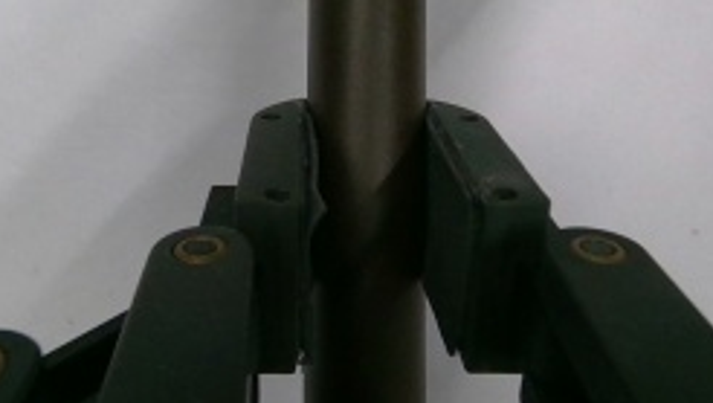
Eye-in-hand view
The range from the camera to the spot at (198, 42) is 0.14 m.
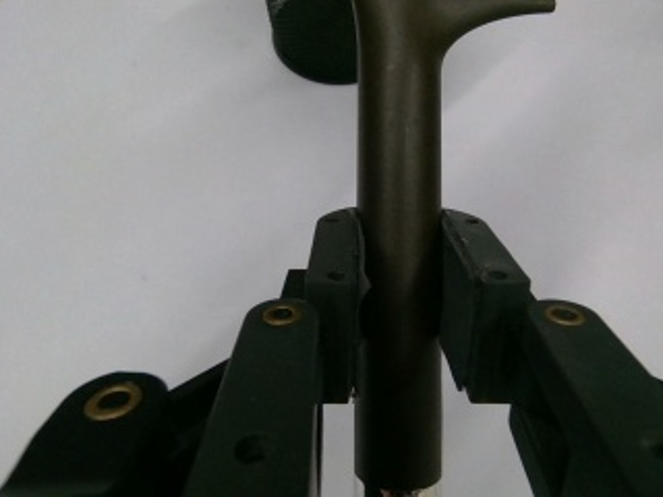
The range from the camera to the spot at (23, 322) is 0.21 m.
